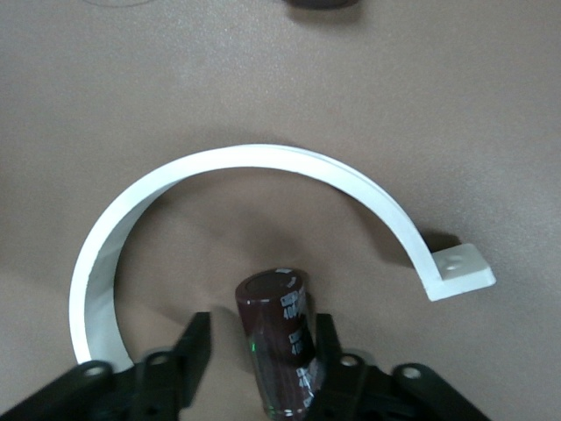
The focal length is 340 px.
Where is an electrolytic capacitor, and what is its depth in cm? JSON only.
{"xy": [269, 297], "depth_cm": 13.5}
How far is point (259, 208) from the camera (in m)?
0.151
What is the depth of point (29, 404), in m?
0.093
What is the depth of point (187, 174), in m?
0.127
